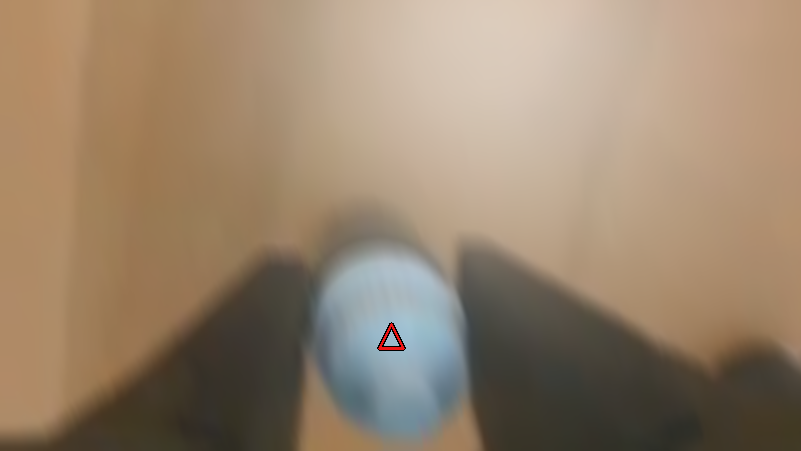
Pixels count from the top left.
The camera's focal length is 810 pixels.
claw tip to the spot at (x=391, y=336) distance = 2.4 cm.
